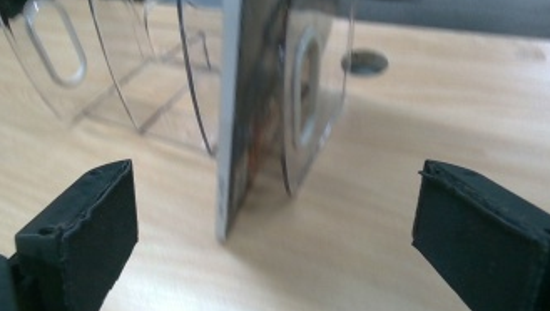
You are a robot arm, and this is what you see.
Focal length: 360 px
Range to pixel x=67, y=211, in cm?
6.8 cm.
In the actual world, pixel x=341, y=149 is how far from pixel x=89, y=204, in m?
0.244 m.
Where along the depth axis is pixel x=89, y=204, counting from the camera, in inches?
2.8 in.
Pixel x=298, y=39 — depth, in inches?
7.7 in.
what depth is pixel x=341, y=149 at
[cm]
29.7 cm.
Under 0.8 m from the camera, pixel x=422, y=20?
No.
